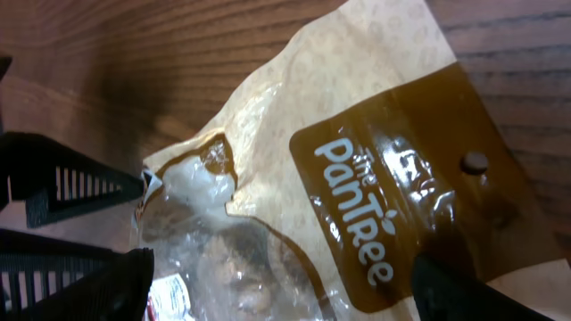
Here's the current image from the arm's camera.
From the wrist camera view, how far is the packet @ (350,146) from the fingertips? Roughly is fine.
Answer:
approx. 0.05 m
